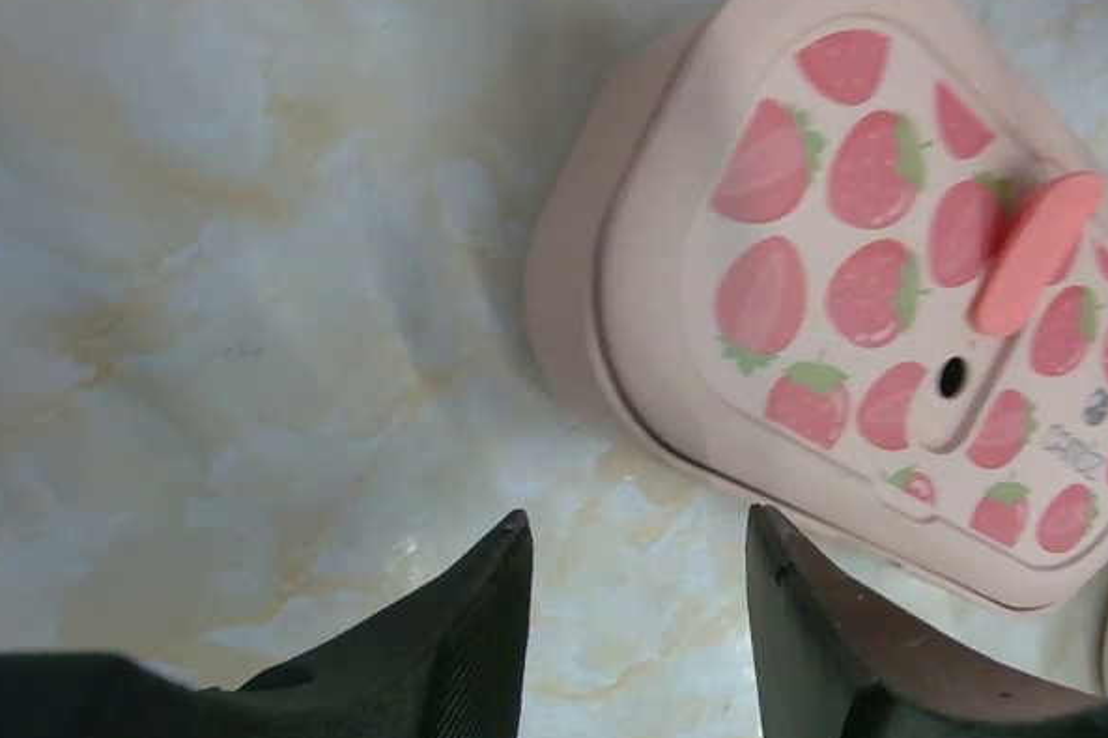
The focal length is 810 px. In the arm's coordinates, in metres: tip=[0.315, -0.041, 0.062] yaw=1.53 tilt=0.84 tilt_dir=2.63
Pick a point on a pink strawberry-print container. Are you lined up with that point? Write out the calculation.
Pink strawberry-print container: pixel (866, 305)
Going straight down, the gripper lands at: (548, 474)
Error right in the picture ≈ 0.049 m
Error up in the picture ≈ 0.040 m
Picture right, in the arm's axes = (cos(yaw), sin(yaw)) = (cos(1.53), sin(1.53)) = (0.041, 0.999)
Picture up, in the arm's axes = (-sin(yaw), cos(yaw)) = (-0.999, 0.041)
Move = error right · picture right + error up · picture up = 0.049 · (0.041, 0.999) + 0.040 · (-0.999, 0.041) = (-0.038, 0.051) m
New position = tip + move = (0.315, -0.041) + (-0.038, 0.051) = (0.277, 0.010) m
Distance to move = √((-0.038)² + 0.051²) = 0.064 m
Lined up (within 0.02 m)? 0.064 ≥ 0.02, so no
